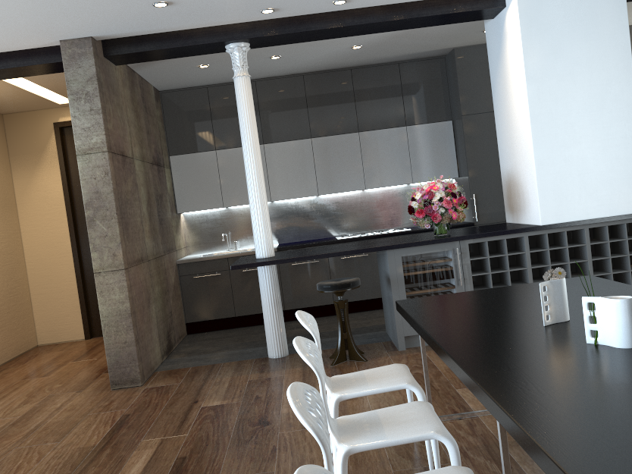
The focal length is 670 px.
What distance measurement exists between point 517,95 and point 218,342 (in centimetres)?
398

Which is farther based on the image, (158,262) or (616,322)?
(158,262)

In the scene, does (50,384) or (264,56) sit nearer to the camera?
(50,384)

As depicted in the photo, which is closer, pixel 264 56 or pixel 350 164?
pixel 264 56

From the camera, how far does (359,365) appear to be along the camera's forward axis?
556cm

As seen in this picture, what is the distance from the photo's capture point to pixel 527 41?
5743mm

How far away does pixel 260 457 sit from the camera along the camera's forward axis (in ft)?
12.3

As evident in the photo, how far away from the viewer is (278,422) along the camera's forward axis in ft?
14.3

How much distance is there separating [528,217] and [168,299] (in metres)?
3.83

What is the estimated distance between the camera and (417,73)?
839 centimetres

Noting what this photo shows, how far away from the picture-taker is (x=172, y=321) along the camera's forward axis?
290 inches

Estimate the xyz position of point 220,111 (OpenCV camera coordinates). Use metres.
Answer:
(-1.19, -1.55, 8.36)

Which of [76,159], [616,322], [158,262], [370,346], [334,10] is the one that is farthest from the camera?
[76,159]

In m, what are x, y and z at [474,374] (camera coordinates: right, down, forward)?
(0.54, 0.47, 2.28)

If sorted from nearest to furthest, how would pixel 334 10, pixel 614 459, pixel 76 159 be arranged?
1. pixel 614 459
2. pixel 334 10
3. pixel 76 159

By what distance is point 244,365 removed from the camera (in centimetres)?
607

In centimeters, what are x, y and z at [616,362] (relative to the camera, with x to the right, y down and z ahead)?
(98, 41, 220)

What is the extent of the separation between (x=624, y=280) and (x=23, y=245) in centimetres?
703

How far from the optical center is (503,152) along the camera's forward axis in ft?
21.7

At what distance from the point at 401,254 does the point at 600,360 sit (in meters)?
3.61

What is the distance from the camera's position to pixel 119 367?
5782mm

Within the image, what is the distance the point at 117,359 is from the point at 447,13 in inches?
165

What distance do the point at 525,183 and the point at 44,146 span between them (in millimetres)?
5941
